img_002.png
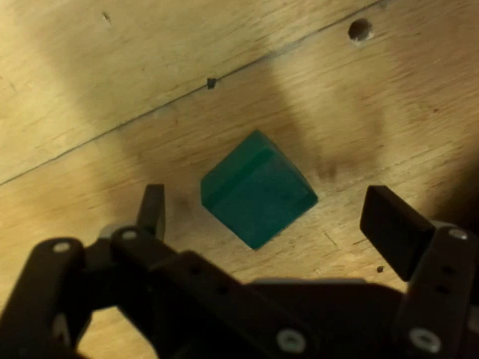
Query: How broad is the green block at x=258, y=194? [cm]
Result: 4.0 cm
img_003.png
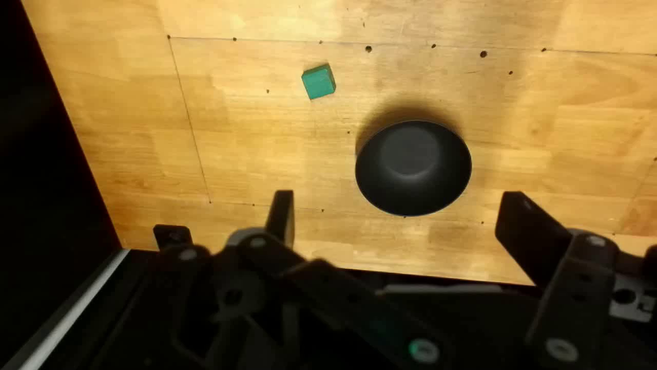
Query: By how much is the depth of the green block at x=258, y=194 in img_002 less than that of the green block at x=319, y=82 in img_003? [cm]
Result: 29.3 cm
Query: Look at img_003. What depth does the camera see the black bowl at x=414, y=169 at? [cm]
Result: 51.8 cm
